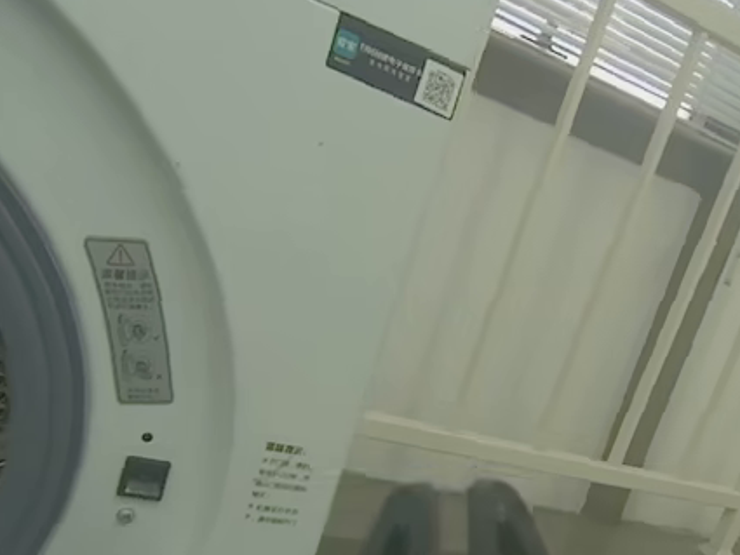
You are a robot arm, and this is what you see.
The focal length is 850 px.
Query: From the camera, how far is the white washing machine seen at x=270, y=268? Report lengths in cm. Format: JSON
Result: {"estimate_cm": 41.2}
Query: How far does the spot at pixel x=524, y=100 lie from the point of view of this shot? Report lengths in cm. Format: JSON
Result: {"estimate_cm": 148.0}
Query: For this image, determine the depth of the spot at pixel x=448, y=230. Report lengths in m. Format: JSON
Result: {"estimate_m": 1.478}
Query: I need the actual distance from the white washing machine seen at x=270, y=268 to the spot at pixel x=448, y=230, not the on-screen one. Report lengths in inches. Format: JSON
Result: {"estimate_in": 42.6}
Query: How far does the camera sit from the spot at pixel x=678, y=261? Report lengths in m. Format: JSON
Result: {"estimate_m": 1.616}
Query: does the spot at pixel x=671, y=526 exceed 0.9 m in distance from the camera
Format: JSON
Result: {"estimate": true}
